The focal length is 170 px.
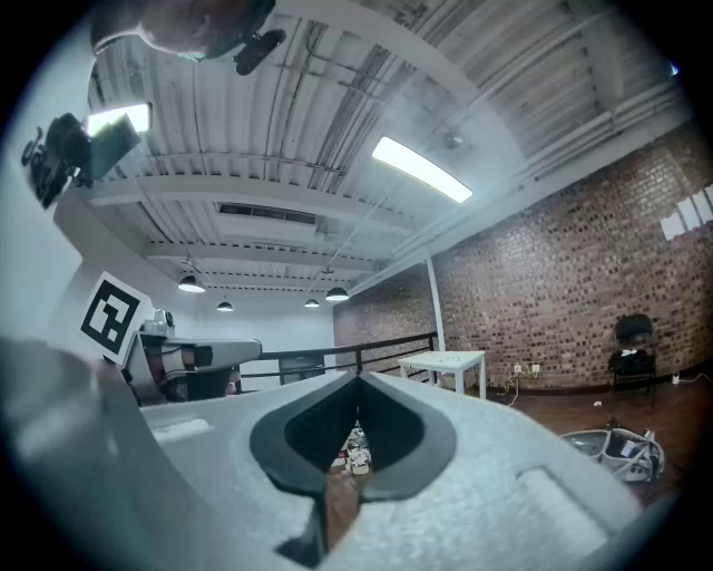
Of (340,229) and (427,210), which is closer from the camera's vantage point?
(427,210)

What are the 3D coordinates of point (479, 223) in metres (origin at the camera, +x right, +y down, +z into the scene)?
(1.892, -0.964, 2.222)

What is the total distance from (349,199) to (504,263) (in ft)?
7.83

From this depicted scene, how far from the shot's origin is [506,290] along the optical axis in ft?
6.13

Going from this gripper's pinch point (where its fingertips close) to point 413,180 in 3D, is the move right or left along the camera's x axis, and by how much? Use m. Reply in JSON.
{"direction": "right", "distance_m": 0.769}

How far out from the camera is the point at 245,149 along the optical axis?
131.8cm

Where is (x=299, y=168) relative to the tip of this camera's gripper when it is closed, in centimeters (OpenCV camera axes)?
(-69.9, -144.4, 162.1)

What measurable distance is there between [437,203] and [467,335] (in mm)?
2195

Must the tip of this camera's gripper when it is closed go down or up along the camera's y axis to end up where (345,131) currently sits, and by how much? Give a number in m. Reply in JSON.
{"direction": "up", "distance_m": 1.605}

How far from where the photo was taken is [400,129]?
134.5 centimetres

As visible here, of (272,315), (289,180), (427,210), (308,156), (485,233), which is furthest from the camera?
(272,315)

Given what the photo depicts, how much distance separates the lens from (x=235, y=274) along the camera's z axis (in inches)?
179.65

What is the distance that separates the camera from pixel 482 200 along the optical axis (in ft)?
6.04

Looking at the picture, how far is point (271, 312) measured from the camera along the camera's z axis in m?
5.58

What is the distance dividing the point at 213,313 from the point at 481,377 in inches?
278.98

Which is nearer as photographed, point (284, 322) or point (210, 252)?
point (210, 252)

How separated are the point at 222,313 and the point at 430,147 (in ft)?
22.56

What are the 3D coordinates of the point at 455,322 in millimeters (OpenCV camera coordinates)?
(1615, 626, 2565)

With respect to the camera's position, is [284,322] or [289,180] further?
[284,322]

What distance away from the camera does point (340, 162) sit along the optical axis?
1726 mm

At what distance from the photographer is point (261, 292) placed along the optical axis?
556.1 cm

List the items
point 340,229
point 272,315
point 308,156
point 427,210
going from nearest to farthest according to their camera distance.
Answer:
point 308,156
point 427,210
point 340,229
point 272,315

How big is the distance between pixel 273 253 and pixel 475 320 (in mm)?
4029

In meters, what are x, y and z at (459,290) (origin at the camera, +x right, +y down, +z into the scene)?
(1.661, 0.085, 2.534)

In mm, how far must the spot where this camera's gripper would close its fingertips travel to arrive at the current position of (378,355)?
4703

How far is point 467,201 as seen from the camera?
1890mm

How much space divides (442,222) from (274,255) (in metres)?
3.35
